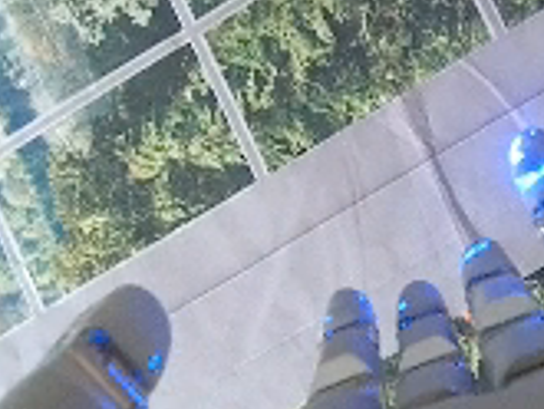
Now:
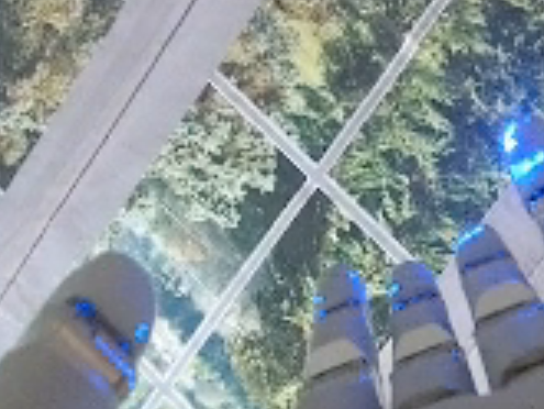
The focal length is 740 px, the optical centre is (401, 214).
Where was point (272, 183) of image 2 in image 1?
[146, 18]
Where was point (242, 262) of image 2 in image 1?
[91, 81]
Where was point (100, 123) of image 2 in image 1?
out of view
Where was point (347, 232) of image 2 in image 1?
[203, 96]
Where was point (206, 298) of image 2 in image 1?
[43, 100]
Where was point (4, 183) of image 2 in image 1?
out of view
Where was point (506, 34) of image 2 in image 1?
out of view
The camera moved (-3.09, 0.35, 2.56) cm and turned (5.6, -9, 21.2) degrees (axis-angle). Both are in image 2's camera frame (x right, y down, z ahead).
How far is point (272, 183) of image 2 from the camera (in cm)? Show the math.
In image 1: (146, 18)
Lens distortion: small, but non-square pixels can throw off triangulation
Depth ≈ 55.6 cm
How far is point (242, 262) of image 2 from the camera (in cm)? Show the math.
In image 1: (91, 81)
Lens distortion: small, but non-square pixels can throw off triangulation
Depth ≈ 55.9 cm
